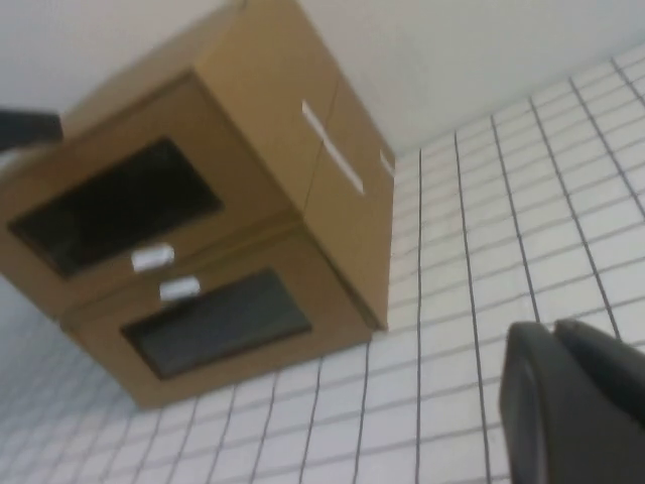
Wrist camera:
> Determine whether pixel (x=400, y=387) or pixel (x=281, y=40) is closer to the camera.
pixel (x=400, y=387)
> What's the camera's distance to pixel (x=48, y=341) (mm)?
1006
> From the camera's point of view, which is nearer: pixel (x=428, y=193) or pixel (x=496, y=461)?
pixel (x=496, y=461)
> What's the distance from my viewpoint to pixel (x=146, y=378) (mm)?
611
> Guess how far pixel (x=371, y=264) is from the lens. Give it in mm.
565
